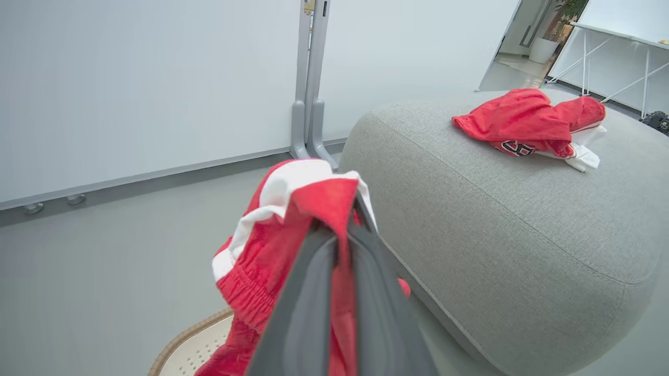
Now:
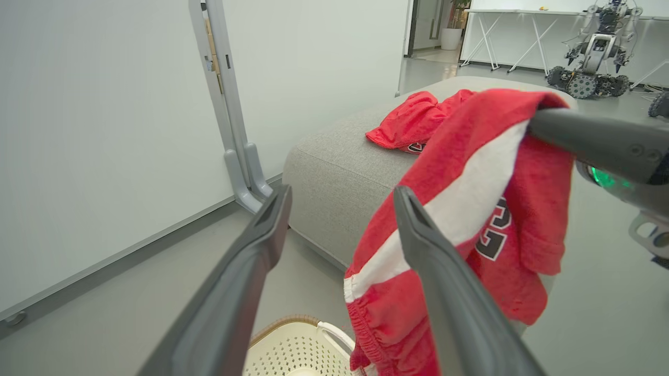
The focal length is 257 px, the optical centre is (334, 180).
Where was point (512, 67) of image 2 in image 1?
[605, 98]
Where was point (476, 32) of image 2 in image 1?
[576, 50]
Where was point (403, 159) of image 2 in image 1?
[492, 154]
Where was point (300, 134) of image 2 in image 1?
[368, 105]
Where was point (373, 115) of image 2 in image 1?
[461, 102]
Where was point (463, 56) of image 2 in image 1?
[552, 73]
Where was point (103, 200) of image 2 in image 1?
[175, 114]
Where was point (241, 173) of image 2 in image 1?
[303, 127]
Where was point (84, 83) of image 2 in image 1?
out of view
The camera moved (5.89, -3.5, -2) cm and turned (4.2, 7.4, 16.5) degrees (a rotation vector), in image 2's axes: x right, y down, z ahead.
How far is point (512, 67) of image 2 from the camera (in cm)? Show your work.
In image 1: (605, 98)
Lens distortion: too large to triangulate
Depth by eye: about 314.4 cm
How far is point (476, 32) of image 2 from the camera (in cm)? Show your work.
In image 1: (576, 50)
Lens distortion: too large to triangulate
Depth by eye: about 332.0 cm
